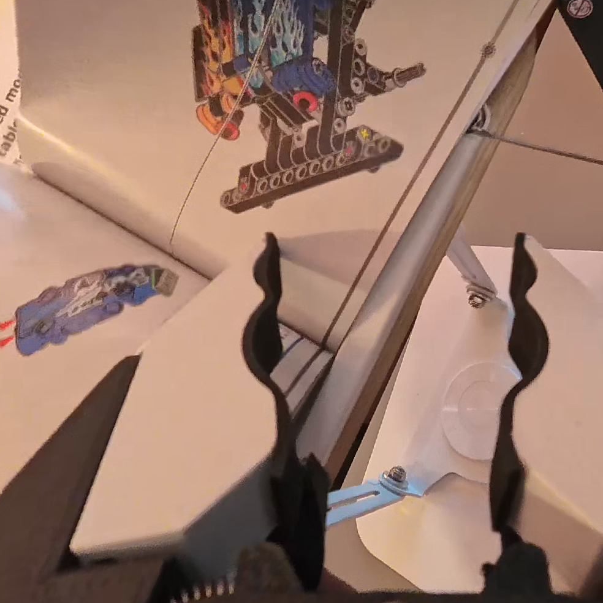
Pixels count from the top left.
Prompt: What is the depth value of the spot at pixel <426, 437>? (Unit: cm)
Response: 33cm

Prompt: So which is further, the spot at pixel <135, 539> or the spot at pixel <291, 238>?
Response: the spot at pixel <291, 238>

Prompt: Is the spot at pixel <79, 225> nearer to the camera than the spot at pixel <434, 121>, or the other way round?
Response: the spot at pixel <434, 121>

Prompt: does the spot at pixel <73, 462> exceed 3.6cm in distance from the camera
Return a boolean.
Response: true

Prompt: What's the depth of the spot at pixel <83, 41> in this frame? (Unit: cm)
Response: 16cm

